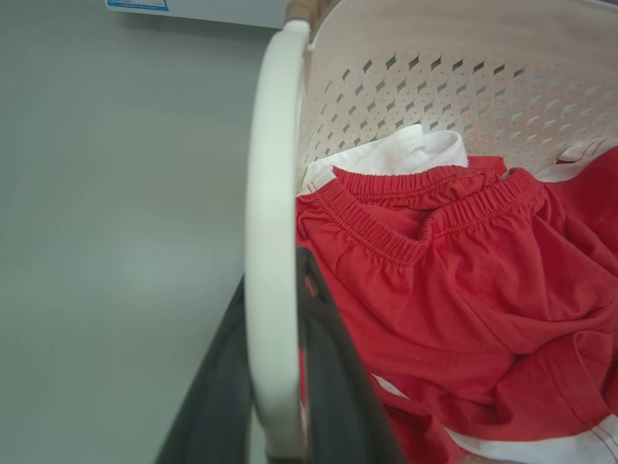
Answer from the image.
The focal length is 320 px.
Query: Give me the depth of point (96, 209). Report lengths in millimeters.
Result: 217
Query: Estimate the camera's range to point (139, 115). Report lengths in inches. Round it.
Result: 10
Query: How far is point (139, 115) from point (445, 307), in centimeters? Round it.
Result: 26
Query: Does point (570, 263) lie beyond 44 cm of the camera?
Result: no
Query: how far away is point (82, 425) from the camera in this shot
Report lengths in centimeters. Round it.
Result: 18
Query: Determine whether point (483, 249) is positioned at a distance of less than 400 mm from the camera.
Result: yes
